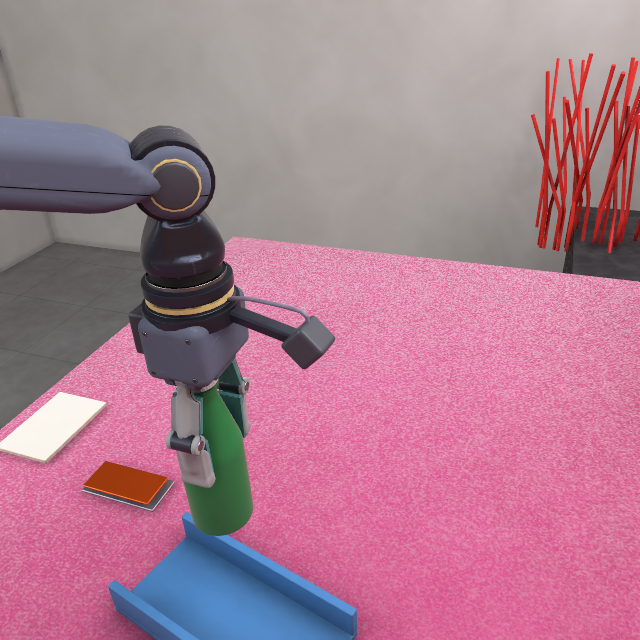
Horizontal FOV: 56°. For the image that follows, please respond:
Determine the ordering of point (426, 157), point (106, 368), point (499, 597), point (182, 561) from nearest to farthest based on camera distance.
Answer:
point (499, 597) → point (182, 561) → point (106, 368) → point (426, 157)

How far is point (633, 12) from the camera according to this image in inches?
80.18

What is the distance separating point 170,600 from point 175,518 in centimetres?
12.4

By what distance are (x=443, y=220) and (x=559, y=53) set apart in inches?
30.38

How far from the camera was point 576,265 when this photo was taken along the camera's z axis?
1763 mm

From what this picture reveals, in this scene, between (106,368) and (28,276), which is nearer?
(106,368)

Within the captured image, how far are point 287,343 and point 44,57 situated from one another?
3.14m

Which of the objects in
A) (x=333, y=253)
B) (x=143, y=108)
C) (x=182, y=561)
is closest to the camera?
(x=182, y=561)

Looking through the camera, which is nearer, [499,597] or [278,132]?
[499,597]

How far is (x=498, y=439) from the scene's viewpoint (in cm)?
87.5

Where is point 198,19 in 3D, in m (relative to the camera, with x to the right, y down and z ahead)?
(-0.519, -1.283, 2.575)

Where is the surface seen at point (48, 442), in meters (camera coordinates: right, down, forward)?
(-0.405, 0.183, 0.900)

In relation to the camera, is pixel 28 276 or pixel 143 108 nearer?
pixel 143 108

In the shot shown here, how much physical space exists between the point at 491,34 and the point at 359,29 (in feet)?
1.66

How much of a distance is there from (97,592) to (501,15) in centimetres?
224.2

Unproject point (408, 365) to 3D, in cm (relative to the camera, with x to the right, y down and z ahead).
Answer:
(15.3, 7.9, 104.3)

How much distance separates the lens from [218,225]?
3070mm

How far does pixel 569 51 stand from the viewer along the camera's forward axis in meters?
2.16

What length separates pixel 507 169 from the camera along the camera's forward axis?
243.5 centimetres

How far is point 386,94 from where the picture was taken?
2455mm

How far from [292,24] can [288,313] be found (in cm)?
171.1

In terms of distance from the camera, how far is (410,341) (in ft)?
3.63

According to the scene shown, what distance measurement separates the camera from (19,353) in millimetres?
2507
